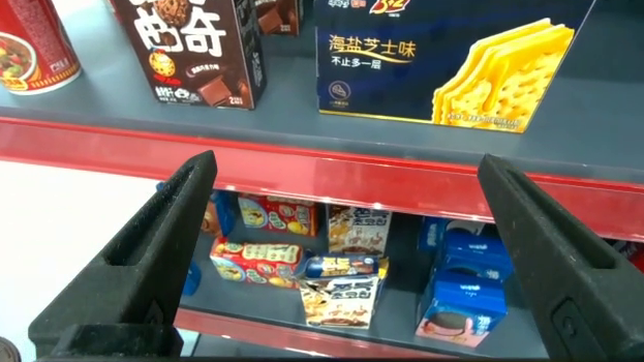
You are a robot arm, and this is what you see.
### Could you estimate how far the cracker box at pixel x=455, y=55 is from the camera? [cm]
21.9 cm

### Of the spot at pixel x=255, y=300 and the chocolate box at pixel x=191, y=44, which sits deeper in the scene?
the spot at pixel x=255, y=300

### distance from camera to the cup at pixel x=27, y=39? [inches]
10.8 in

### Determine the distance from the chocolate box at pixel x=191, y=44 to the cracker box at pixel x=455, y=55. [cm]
18.3 cm

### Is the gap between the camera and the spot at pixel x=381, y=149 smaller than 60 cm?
yes

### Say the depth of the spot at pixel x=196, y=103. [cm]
28.4 cm

